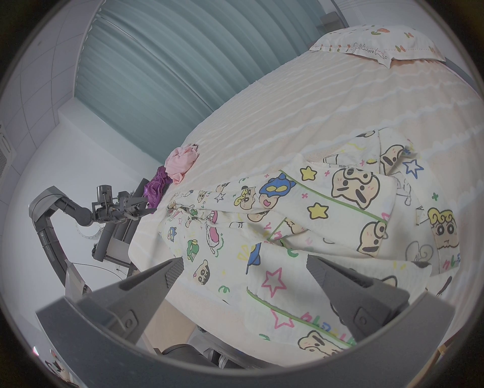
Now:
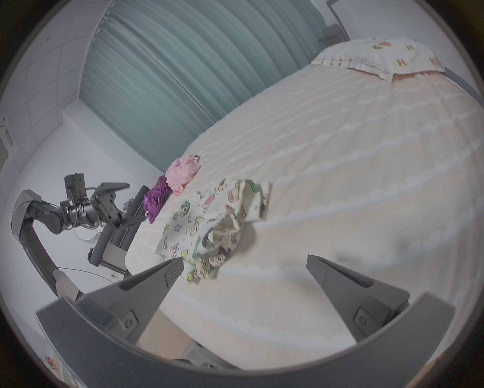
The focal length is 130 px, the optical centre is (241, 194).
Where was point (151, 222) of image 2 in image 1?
[152, 212]
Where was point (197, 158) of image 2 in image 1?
[196, 146]
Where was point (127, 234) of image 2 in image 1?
[130, 226]
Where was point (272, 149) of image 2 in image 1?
[270, 132]
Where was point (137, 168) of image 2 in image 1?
[136, 161]
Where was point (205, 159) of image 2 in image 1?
[203, 147]
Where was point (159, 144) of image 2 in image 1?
[158, 136]
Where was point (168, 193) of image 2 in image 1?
[168, 182]
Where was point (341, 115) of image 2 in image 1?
[339, 97]
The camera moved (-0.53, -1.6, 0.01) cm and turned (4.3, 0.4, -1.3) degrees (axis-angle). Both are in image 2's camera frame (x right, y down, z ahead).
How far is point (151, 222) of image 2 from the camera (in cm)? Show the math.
Match in image 1: (152, 212)
Lens distortion: too large to triangulate
Depth by eye ≈ 64.4 cm
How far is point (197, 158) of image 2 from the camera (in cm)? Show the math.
Match in image 1: (196, 146)
Lens distortion: small
With the camera's turn undone = (196, 146) rotated by (-4.3, -0.4, 1.3) degrees = (197, 156)
Disparity in y = 156 − 158 = -2 px, too small to triangulate
Depth by eye ≈ 73.4 cm
